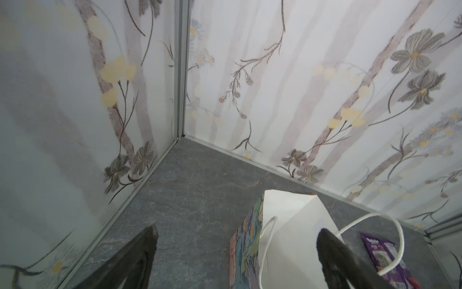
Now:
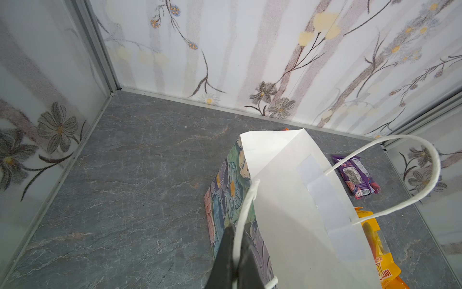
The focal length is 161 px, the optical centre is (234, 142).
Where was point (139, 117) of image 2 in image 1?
[192, 159]
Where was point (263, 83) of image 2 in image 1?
[294, 150]
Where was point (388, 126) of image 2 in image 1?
[431, 216]
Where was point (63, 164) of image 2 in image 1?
[135, 184]
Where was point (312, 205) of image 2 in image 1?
hidden
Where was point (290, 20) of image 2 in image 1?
[321, 110]
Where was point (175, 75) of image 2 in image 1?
[225, 133]
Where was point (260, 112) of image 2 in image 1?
[289, 173]
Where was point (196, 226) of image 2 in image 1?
[220, 265]
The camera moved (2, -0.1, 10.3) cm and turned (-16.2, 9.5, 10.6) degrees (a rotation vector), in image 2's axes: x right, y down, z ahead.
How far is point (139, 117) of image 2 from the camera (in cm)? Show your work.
Match in image 1: (192, 159)
Lens distortion: small
Without the rotation = (192, 159) rotated by (16.2, -9.5, -10.6) degrees = (162, 124)
Parallax in x = 162 - 139 = 23 px
Pixels from centre = 162 - 234 = -72 px
Depth = (focal length × move right - pixels from centre × move ahead) / parallax = (161 × 2 - (-72) × 10.3) / 23 = (322 - (-741.6)) / 23 = 1063.6 / 23 = 46.2 cm
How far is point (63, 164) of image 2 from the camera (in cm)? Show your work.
Match in image 1: (135, 184)
Lens distortion: small
Without the rotation = (135, 184) rotated by (16.2, -9.5, -10.6) degrees = (107, 161)
Parallax in x = 107 - 63 = 44 px
Pixels from centre = 107 - 234 = -127 px
Depth = (focal length × move right - pixels from centre × move ahead) / parallax = (161 × 2 - (-127) × 10.3) / 44 = (322 - (-1308.1)) / 44 = 1630.1 / 44 = 37.0 cm
